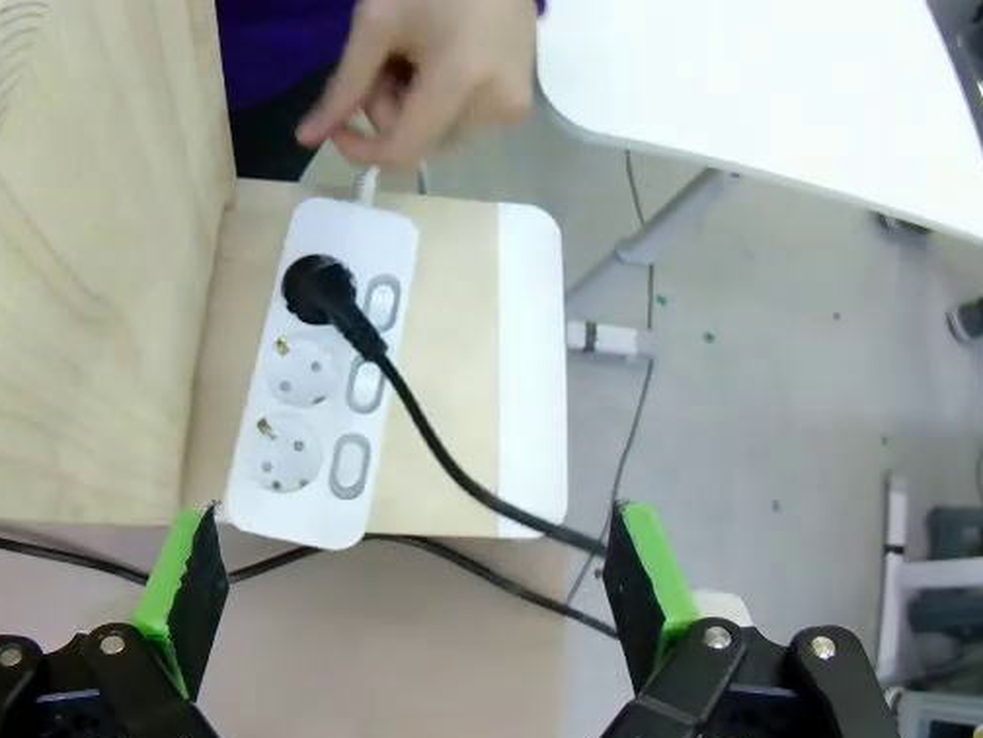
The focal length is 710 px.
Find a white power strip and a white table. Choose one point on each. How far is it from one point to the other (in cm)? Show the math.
White power strip: at (328, 432), depth ≈ 32.6 cm
White table: at (747, 20), depth ≈ 61.4 cm
Offset across the image ≈ 53.3 cm
Depth offset = 61.4 - 32.6 = 28.8 cm
Straight-line distance = sqrt(offset across the image^2 + depth offset^2) = sqrt(53.3^2 + 28.8^2) = 60.6 cm
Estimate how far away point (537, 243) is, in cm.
42.5
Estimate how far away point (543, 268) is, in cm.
42.0
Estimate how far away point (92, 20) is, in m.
0.14
